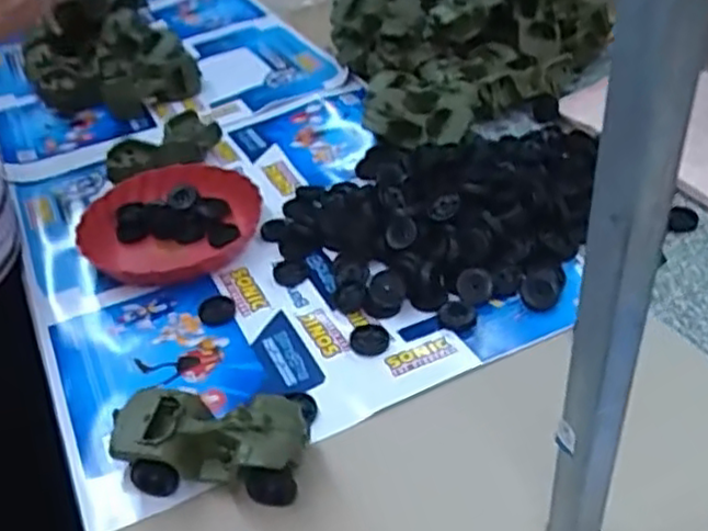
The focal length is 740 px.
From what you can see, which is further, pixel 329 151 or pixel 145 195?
pixel 329 151

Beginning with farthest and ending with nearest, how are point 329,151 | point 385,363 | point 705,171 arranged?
point 329,151 > point 705,171 > point 385,363

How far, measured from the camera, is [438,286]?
34.02 inches

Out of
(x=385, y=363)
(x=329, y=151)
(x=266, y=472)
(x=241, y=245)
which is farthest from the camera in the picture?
(x=329, y=151)

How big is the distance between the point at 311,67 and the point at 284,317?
2.390 feet

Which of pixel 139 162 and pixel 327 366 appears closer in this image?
pixel 327 366

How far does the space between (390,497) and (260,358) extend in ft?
0.695

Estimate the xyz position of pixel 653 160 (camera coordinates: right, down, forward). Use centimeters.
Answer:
(15.4, -5.4, 38.3)

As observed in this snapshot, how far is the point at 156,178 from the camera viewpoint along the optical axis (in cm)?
104.8

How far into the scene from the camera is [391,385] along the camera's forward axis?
77.9 centimetres

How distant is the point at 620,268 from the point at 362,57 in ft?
3.171

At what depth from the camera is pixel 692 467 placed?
0.678 metres

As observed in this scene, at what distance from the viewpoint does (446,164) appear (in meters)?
0.967

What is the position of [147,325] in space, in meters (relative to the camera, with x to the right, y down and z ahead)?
(-0.246, 0.071, 0.888)

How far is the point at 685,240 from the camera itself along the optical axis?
92.1cm

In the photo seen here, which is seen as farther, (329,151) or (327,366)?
(329,151)

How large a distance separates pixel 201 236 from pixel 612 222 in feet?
2.335

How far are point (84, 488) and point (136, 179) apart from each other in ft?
1.565

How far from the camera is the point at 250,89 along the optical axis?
4.449ft

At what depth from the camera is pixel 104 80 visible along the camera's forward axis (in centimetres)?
133.9

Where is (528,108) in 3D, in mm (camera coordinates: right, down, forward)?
(285, -256, 1215)

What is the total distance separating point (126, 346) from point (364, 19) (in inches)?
28.55

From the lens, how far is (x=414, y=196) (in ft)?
3.208
